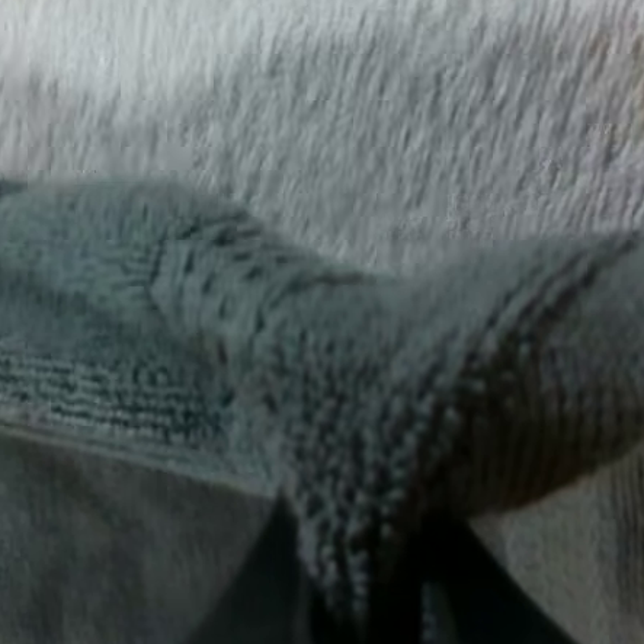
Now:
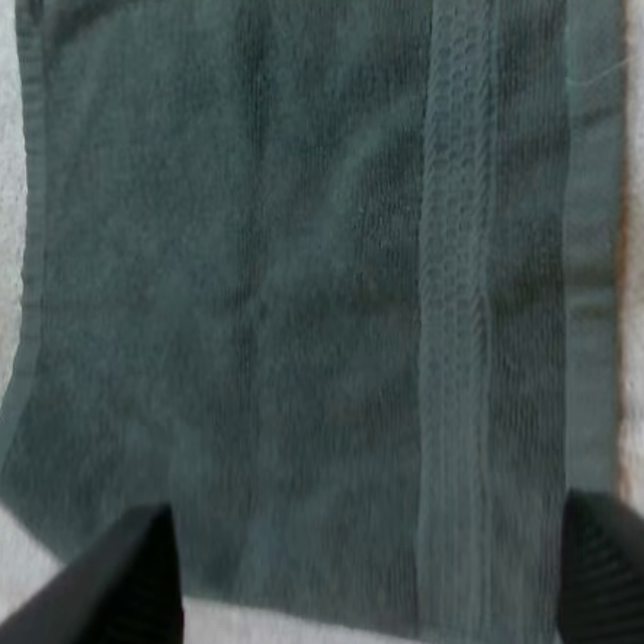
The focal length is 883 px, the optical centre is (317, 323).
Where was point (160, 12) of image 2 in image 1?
out of view
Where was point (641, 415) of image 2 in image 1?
out of view
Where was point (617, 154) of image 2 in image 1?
out of view
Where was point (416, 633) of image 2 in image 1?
out of view
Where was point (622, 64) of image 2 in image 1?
out of view
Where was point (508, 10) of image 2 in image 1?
out of view
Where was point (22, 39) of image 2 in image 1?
out of view
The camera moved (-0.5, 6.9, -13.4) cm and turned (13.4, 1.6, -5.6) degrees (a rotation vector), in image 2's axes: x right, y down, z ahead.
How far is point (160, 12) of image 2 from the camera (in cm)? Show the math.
Same point in image 1: out of view, so can't triangulate
Depth ≈ 42.6 cm
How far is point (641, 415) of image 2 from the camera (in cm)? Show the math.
Same point in image 1: out of view, so can't triangulate
Depth ≈ 32.1 cm
